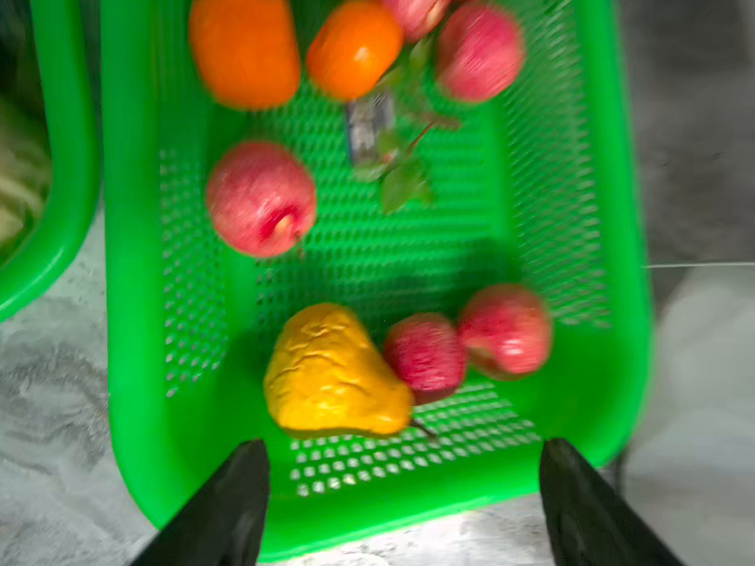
The yellow pear seen at (333,377) on the left side of the tool?
Yes.
is there a green basket here
Yes.
